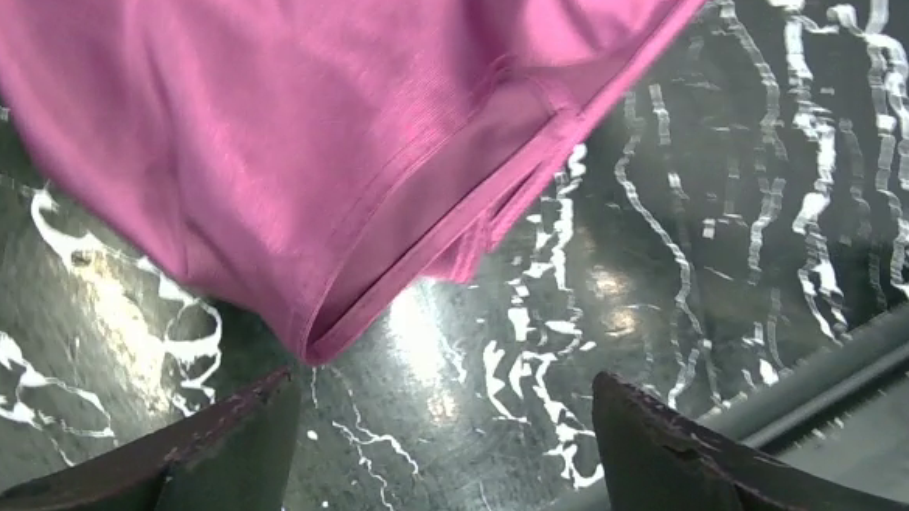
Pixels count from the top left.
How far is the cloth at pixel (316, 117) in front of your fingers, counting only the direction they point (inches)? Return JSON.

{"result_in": 2.4}

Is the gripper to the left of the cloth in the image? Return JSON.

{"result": false}

